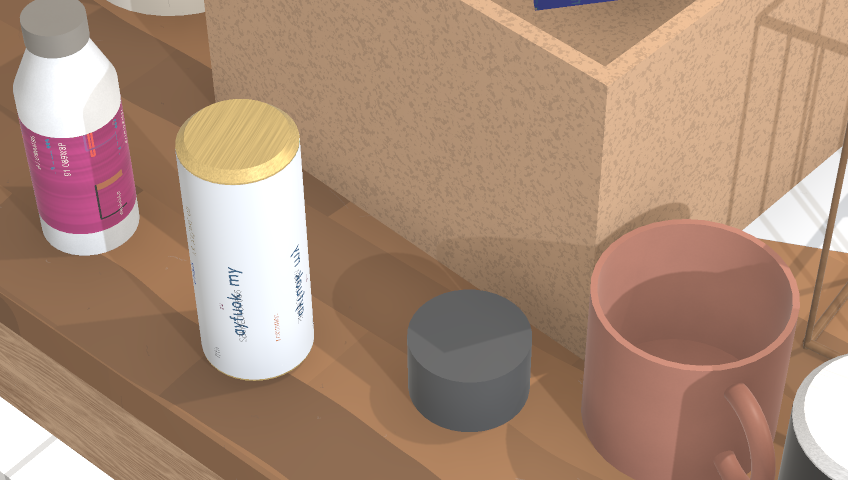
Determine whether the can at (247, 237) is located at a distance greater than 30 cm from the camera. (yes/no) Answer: Yes.
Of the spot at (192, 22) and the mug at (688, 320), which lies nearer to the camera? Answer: The mug at (688, 320).
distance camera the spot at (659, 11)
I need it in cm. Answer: 108.0 cm.
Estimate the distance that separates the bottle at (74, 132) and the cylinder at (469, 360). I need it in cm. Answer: 21.4 cm.
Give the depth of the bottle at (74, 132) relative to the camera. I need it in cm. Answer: 89.5 cm.
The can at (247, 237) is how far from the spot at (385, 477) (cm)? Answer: 12.6 cm.
